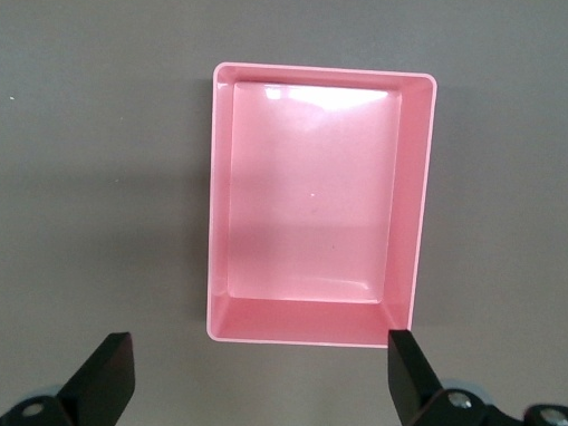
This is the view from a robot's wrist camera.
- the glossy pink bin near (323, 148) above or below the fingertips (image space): above
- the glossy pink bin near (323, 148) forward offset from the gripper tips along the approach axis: 41.7 cm
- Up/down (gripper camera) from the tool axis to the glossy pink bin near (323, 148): up
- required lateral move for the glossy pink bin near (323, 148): right
